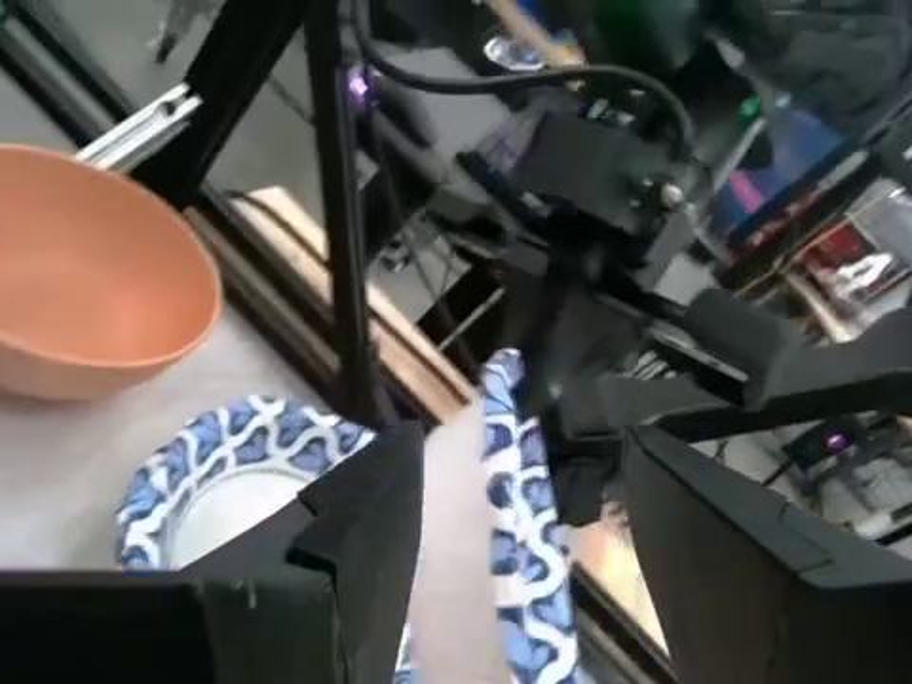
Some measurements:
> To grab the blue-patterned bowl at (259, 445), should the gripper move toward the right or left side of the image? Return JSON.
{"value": "left"}
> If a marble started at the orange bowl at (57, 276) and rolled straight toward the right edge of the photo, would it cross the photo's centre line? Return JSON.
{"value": "yes"}
